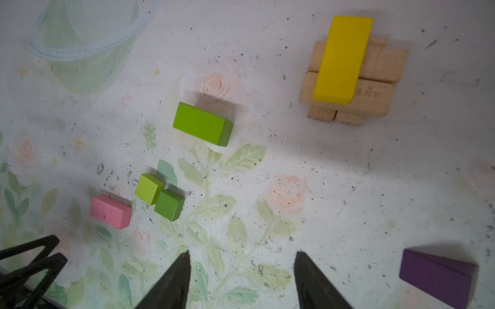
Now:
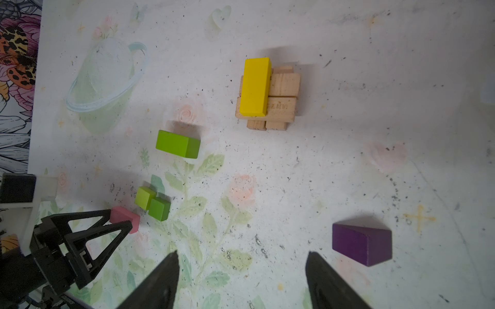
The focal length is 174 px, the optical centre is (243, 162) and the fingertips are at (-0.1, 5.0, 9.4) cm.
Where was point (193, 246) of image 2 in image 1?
[212, 255]
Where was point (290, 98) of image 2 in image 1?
[388, 85]
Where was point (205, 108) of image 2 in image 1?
[244, 81]
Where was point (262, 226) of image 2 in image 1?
[310, 241]
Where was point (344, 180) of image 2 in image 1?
[428, 199]
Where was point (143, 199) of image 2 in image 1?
[147, 190]
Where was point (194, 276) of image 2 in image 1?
[211, 289]
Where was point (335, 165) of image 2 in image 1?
[419, 180]
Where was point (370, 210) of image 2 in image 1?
[456, 238]
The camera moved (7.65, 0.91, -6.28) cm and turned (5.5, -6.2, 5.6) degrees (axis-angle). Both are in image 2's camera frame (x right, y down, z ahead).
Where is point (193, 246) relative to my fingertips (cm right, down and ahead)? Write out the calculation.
Match in image 1: (212, 255)
Lens distortion: small
Corrected for the turn = (212, 255) rotated by (-5.5, 6.2, -5.6) degrees = (240, 278)
Parallax in x = 240 - 193 = 47 px
Pixels from centre = 240 - 243 = -3 px
Depth = (focal length × move right - pixels from centre × move ahead) / parallax = (174 × 7.65 - (-3) × (-6.28)) / 47 = (1331.1 - 18.84) / 47 = 1312.26 / 47 = 27.9 cm
Right of the camera ≈ -8.0 cm
Down from the camera ≈ 12.6 cm
Offset = (right, down, depth) - fingertips = (-8.0, 12.6, 27.9) - (-0.1, 5.0, 9.4) = (-7.9, 7.6, 18.5) cm
Between the fingers? no
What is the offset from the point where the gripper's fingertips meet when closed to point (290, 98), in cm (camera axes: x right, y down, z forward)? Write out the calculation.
Match in image 1: (388, 85)
Lens distortion: small
Corrected for the turn = (388, 85) rotated by (-5.5, 6.2, -5.6) degrees = (407, 82)
Parallax in x = 407 - 290 = 117 px
Pixels from centre = 407 - 243 = 164 px
Depth = (focal length × move right - pixels from centre × move ahead) / parallax = (174 × 7.65 - 164 × (-6.28)) / 117 = (1331.1 - (-1029.92)) / 117 = 2361.02 / 117 = 20.2 cm
Right of the camera ≈ 5.6 cm
Down from the camera ≈ -7.0 cm
Offset = (right, down, depth) - fingertips = (5.6, -7.0, 20.2) - (-0.1, 5.0, 9.4) = (5.7, -12.0, 10.8) cm
Between the fingers? no
